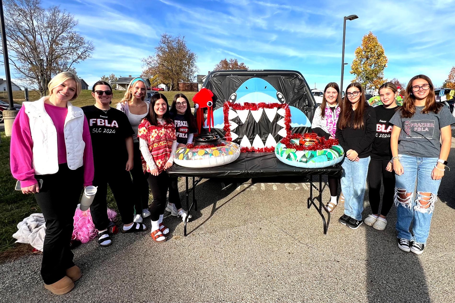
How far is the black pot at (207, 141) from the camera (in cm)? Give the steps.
Edges: (193, 144), (221, 142)
Actual size ≈ 37.0 cm
Apparent size = √((221 - 193)² + (144 - 142)²) = 28 px
Focal length ≈ 250 px
Distance from the camera = focal length · actual size / apparent size = 250 · 37.0 / 28 = 330.4 cm
